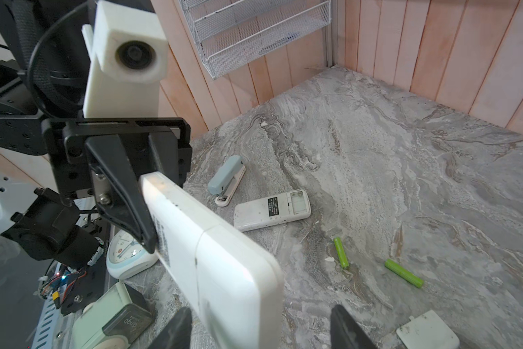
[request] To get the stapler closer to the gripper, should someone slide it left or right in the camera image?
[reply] Right
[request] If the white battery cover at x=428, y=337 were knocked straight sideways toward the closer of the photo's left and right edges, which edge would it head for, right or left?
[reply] Right
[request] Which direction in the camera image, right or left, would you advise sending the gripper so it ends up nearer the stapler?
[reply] Left
